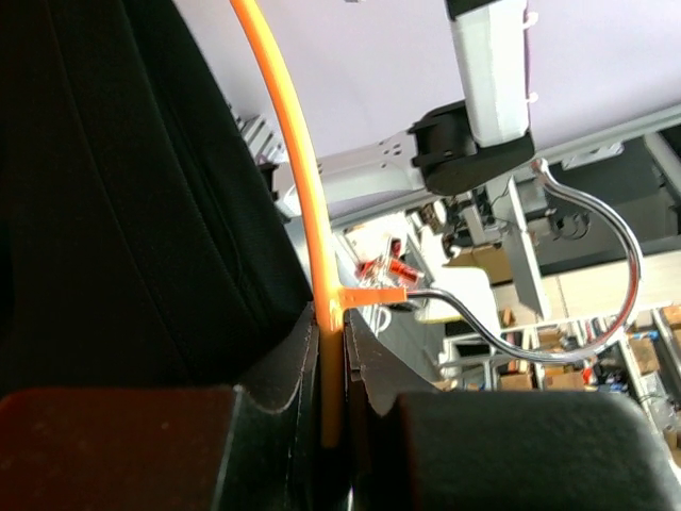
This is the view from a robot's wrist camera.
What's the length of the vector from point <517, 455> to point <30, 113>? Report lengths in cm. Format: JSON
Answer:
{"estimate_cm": 19.5}
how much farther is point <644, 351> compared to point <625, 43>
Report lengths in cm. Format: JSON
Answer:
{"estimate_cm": 288.8}
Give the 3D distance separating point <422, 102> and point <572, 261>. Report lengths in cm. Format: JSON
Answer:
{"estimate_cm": 437.9}
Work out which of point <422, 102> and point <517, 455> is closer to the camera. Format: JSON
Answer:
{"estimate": "point <517, 455>"}
